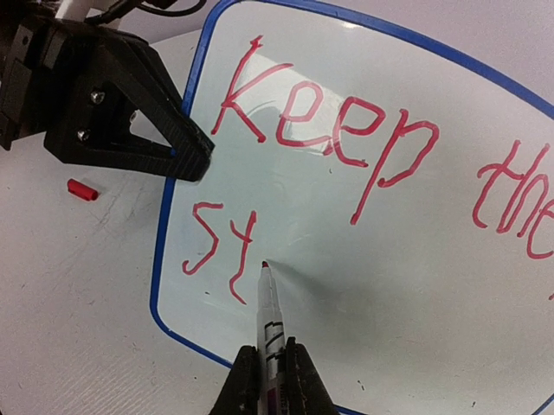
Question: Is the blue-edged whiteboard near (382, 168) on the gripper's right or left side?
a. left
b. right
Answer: b.

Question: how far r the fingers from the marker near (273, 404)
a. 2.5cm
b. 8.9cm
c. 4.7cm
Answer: a.

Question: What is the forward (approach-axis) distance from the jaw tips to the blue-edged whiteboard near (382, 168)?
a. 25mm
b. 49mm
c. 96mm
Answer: b.

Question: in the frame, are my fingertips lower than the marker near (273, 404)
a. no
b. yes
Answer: a.

